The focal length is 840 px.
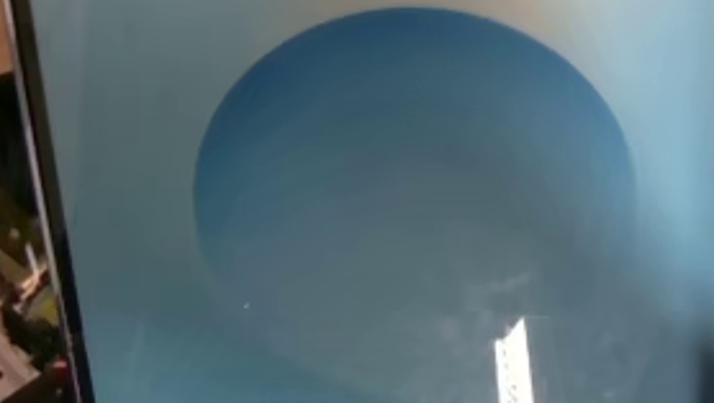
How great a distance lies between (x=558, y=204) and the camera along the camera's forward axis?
0.079 meters

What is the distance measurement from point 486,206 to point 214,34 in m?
0.030

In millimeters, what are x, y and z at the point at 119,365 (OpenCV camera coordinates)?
(-25, 17, 93)

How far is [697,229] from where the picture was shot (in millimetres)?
79

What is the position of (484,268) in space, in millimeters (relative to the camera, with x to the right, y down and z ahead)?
(13, 7, 84)

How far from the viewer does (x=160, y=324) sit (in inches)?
3.55

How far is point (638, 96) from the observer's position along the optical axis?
0.072m

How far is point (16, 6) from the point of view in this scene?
0.243 feet

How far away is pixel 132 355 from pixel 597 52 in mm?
58

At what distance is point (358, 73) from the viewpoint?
0.075 metres

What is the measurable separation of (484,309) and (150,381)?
3.7 centimetres

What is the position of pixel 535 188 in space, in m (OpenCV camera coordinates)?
(0.017, -0.001, 0.079)

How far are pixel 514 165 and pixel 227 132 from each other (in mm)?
27

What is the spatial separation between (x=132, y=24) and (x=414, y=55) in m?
0.025

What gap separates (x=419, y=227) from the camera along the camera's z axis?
8.2 centimetres

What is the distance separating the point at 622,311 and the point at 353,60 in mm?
38

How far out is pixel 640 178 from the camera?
0.077 metres

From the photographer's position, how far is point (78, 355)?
0.305 ft
